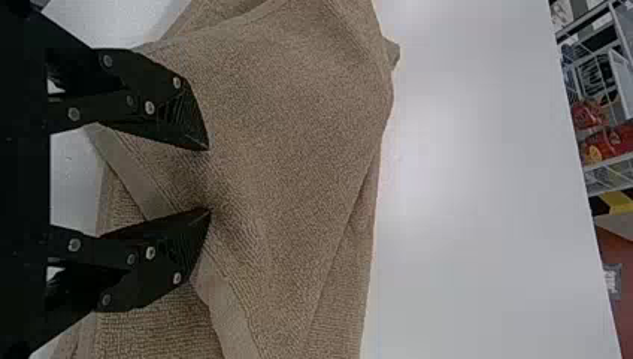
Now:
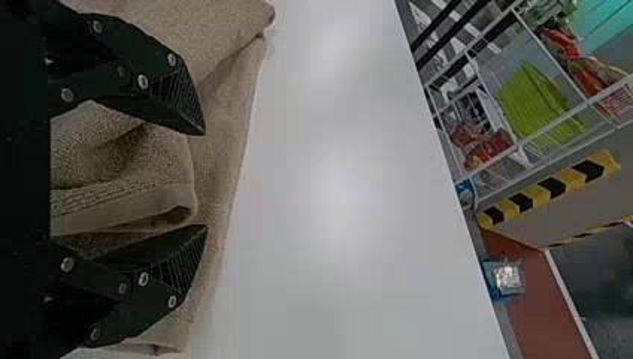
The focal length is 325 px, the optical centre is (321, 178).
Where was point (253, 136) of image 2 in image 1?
[373, 281]
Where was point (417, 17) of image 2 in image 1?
out of view
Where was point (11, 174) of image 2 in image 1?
on the gripper
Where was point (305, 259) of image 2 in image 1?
out of view
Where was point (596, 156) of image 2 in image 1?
out of view
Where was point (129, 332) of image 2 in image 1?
on the gripper
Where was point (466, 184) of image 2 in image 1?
hidden
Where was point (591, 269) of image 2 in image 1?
out of view
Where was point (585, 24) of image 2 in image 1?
out of view
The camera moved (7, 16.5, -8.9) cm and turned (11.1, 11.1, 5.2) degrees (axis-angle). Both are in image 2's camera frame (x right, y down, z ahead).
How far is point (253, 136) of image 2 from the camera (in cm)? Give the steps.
Same point in image 1: (373, 281)
Lens distortion: small
Without the rotation = (373, 281) rotated by (-11.1, -11.1, -5.2) degrees = (324, 351)
Parallax in y = 351 - 136 = 215 px
Pixels from centre = 351 - 178 = 173 px
Depth = (focal length * move down - pixels from centre * move ahead) / parallax = (325 * 16.5 - 173 * (-8.9)) / 215 = (5362.5 - (-1539.7)) / 215 = 6902.2 / 215 = 32.1 cm
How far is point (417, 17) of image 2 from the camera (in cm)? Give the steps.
Same point in image 1: out of view, so can't triangulate
Estimated depth: about 413.3 cm
